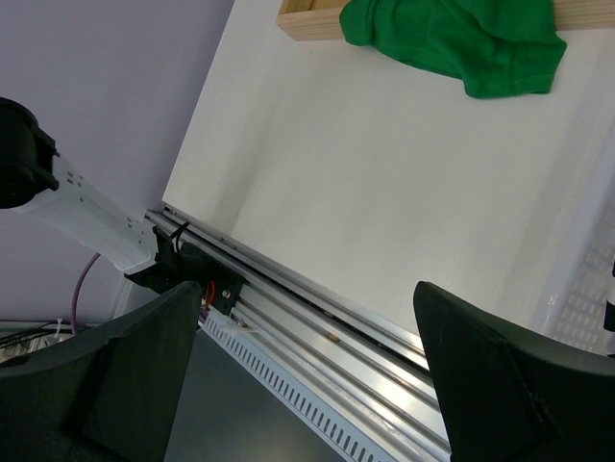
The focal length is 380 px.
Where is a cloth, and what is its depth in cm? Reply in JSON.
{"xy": [501, 45], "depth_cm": 40.3}
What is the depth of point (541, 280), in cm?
34.9
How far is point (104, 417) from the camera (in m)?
0.08
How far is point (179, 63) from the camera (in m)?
0.84
